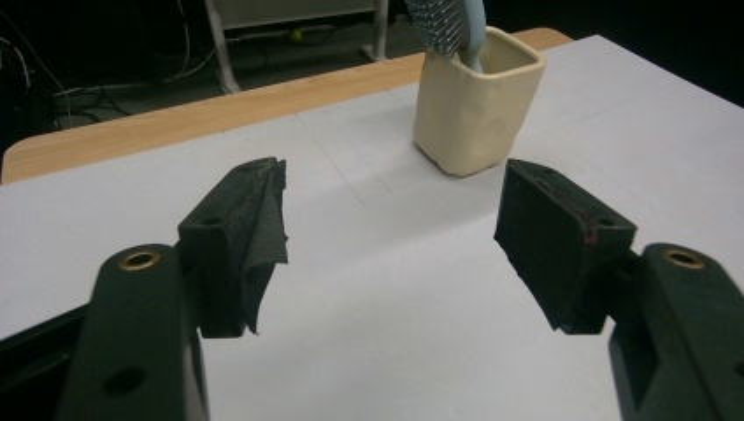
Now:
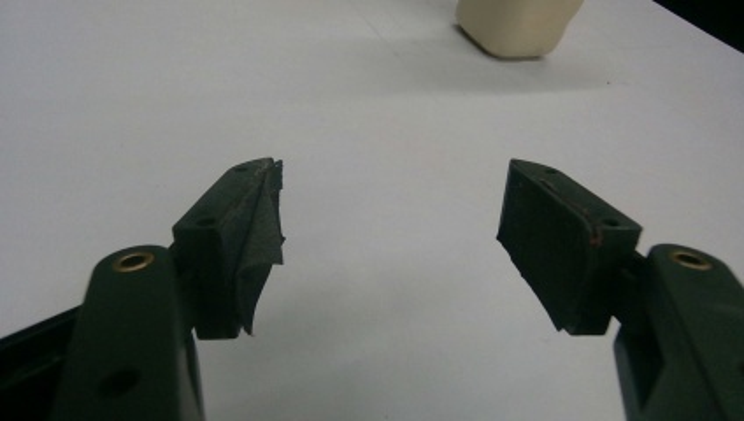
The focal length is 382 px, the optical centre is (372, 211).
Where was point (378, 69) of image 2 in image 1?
[346, 228]
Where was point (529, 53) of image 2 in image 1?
[484, 165]
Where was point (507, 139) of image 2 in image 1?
[468, 285]
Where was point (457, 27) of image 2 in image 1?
[415, 144]
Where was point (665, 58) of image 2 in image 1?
[623, 118]
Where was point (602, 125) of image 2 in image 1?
hidden
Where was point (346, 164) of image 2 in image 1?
[325, 361]
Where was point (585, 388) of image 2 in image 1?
out of view
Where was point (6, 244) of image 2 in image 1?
out of view
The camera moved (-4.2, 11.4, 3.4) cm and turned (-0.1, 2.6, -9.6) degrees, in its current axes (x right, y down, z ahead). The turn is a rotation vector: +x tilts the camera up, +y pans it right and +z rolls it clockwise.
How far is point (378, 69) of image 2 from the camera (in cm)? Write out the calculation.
Same point in image 1: (346, 228)
Lens distortion: small
With the camera's turn undone = (346, 228) rotated by (0.1, -2.6, 9.6) degrees = (326, 221)
Shift in y = 221 - 69 = 152 px
Pixels from centre = 221 - 211 = 10 px
Depth = (focal length * move down - pixels from centre * move ahead) / shift = (382 * 11.4 - 10 * 3.4) / 152 = (4354.8 - 34) / 152 = 4320.8 / 152 = 28.4 cm
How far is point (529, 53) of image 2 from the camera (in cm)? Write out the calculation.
Same point in image 1: (484, 165)
Lens distortion: small
With the camera's turn undone = (484, 165) rotated by (0.1, -2.6, 9.6) degrees = (472, 183)
Shift in y = 183 - 53 = 130 px
Pixels from centre = 183 - 211 = -28 px
Depth = (focal length * move down - pixels from centre * move ahead) / shift = (382 * 11.4 - (-28) * 3.4) / 130 = (4354.8 - (-95.2)) / 130 = 4450 / 130 = 34.2 cm
